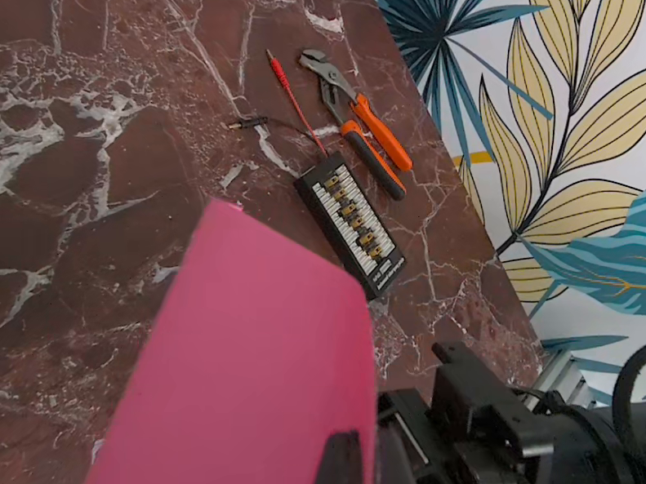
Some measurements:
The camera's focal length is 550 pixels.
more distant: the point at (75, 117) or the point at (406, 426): The point at (75, 117).
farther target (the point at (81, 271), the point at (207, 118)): The point at (207, 118).
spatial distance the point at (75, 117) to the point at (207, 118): 122 millimetres.
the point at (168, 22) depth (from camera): 543 millimetres.
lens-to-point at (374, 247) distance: 606 millimetres.
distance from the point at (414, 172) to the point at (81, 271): 426 millimetres.
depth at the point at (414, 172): 716 millimetres.
